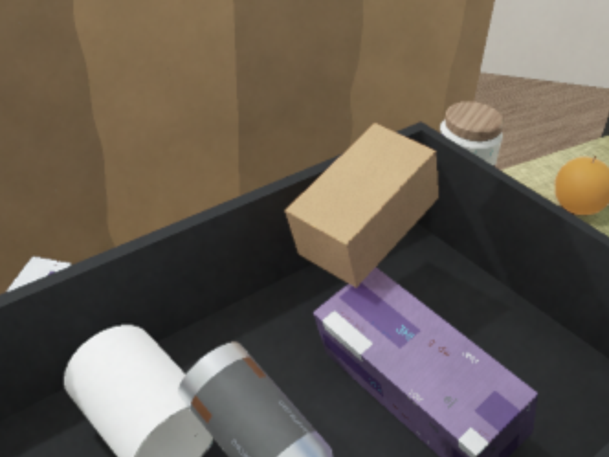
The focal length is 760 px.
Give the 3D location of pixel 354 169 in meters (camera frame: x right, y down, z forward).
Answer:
(0.046, -0.052, 0.684)

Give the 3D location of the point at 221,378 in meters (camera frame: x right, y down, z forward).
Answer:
(-0.057, 0.103, 0.521)

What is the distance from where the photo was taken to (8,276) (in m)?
1.073

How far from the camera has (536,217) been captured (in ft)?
2.430

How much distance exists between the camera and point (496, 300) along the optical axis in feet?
2.595

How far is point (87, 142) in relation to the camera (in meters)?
1.019

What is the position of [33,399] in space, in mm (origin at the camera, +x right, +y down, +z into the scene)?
(-230, 147, 663)

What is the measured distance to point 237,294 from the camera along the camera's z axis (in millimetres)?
769

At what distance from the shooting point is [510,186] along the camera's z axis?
0.753 metres

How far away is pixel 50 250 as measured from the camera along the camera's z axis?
3.555 feet

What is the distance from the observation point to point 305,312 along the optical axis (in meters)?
0.765

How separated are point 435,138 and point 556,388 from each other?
293mm

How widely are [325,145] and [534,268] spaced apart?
0.539m

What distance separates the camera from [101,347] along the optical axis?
1.955 ft
